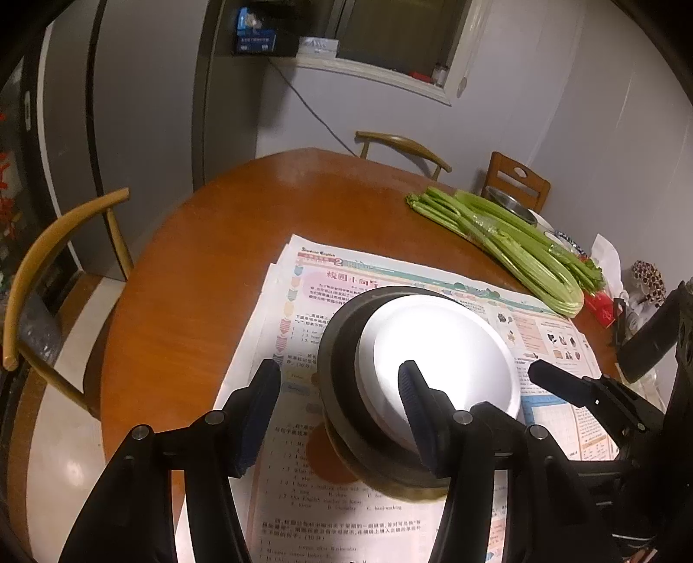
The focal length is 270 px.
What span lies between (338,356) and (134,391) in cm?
17.4

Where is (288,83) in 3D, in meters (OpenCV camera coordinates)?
(-0.255, -1.011, 0.952)

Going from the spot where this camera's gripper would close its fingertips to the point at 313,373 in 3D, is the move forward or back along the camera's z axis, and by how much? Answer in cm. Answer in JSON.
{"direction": "forward", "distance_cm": 8.7}

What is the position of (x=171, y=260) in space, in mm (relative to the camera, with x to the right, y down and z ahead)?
(-198, -42, 262)

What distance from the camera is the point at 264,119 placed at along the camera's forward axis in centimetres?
108.6

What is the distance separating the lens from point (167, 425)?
0.502ft

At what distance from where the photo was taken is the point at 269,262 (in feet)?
0.97

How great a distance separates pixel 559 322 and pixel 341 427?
1.505ft

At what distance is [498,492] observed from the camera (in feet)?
0.53

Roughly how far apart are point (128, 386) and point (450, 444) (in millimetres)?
232

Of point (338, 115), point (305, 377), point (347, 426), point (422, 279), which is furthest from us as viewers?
point (338, 115)

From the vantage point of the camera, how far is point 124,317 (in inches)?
7.83

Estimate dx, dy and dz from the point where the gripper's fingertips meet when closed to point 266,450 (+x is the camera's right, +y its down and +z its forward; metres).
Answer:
(-0.054, 0.076, 0.033)

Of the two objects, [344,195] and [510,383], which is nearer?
[510,383]

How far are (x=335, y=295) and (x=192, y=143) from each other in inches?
26.94

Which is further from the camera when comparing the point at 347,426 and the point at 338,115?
the point at 338,115

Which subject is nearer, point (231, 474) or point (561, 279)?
point (231, 474)

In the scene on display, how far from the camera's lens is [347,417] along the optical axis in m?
0.12

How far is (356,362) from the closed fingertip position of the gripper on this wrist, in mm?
11

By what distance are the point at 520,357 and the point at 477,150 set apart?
52.61 inches

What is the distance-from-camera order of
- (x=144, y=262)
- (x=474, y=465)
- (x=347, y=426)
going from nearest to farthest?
(x=474, y=465) < (x=347, y=426) < (x=144, y=262)

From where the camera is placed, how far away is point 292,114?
3.543 ft

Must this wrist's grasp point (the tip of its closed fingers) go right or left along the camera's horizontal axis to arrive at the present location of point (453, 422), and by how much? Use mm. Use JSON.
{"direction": "right", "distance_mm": 35}

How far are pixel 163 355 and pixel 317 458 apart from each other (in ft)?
0.50

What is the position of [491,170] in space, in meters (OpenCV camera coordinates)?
(0.709, -0.596, 1.018)

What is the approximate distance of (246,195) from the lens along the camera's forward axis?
1.283 ft

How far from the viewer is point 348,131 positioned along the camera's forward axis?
1.15 m
